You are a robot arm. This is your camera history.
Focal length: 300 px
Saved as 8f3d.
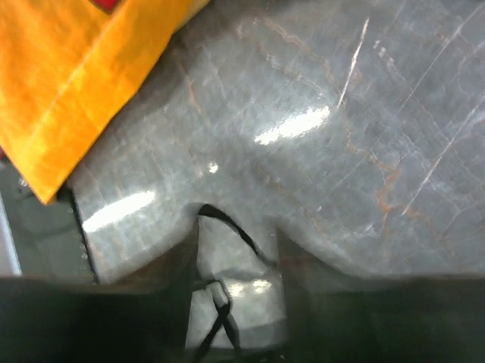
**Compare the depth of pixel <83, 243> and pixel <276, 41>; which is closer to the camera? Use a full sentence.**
Depth-wise, of pixel <83, 243> and pixel <276, 41>, the nearer is pixel <276, 41>.

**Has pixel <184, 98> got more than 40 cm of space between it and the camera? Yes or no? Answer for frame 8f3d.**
No.

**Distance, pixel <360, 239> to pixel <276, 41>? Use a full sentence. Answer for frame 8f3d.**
The real-world distance between pixel <360, 239> and pixel <276, 41> is approximately 16.9 cm.

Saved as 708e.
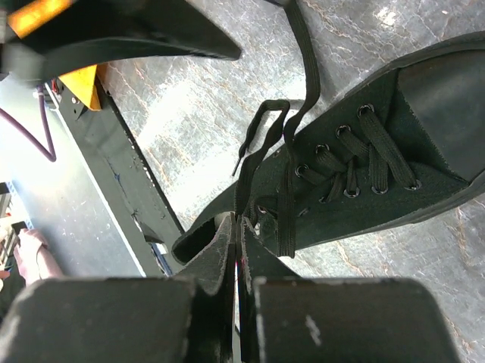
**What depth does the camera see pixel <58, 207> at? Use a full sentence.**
The depth of pixel <58, 207> is 55.0 cm.

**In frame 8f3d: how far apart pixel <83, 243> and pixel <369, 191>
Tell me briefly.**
Straight-line distance, pixel <83, 243> to pixel <369, 191>: 30.3 cm.

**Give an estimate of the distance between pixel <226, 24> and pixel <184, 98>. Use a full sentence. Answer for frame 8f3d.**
A straight line from pixel <226, 24> to pixel <184, 98> would be 7.4 cm long.

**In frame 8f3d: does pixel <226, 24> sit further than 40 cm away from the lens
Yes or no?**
No.

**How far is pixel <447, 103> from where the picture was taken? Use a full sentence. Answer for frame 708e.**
The distance from the camera to pixel <447, 103> is 13.4 cm.

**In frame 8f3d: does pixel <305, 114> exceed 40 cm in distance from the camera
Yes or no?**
No.

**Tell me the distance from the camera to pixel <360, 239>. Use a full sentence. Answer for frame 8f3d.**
The camera sees pixel <360, 239> at a depth of 21.9 cm.

